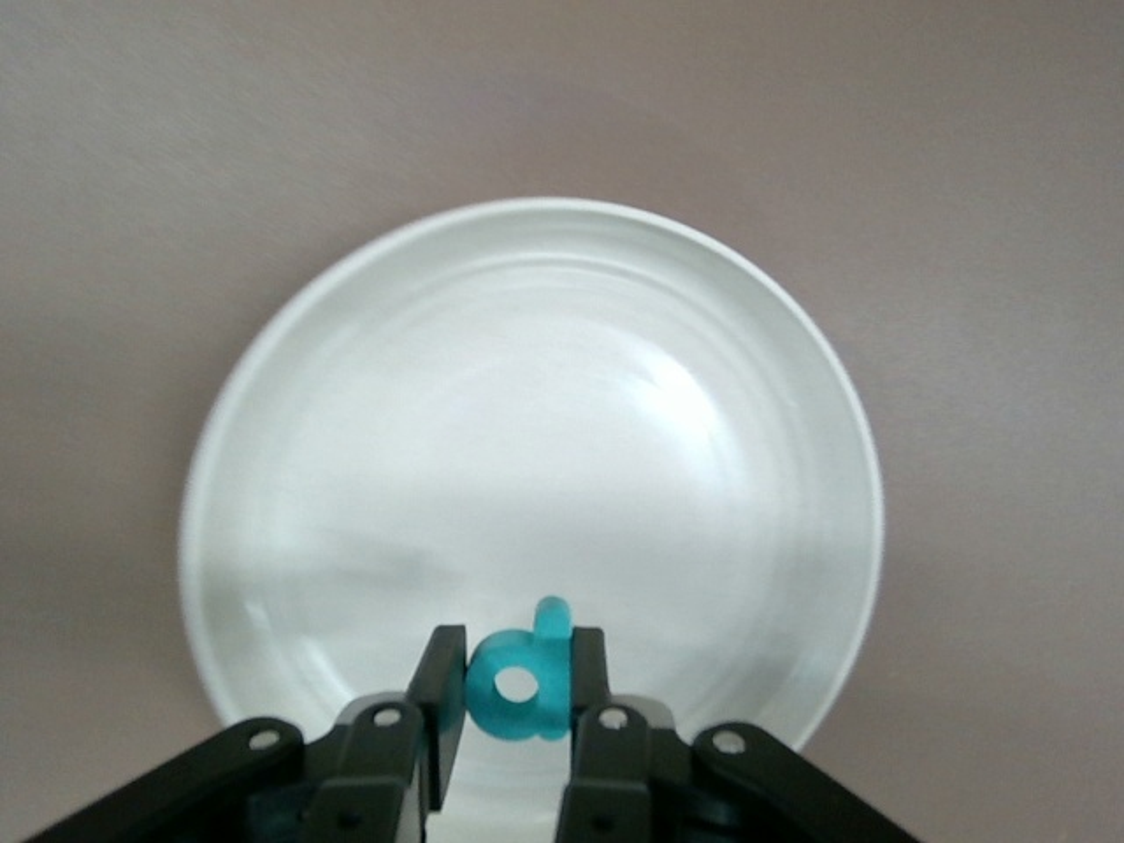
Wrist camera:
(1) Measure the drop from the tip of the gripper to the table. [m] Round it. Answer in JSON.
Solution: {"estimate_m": 0.05}
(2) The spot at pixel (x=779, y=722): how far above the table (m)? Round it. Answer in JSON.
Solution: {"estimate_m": 0.02}
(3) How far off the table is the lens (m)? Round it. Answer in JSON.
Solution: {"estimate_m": 0.21}
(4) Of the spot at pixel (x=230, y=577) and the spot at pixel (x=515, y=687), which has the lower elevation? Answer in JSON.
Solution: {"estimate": "spot at pixel (x=230, y=577)"}
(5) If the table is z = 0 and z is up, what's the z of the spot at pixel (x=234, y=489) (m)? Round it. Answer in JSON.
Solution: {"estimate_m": 0.02}
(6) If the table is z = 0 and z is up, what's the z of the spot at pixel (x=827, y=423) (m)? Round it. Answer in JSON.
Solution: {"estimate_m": 0.02}
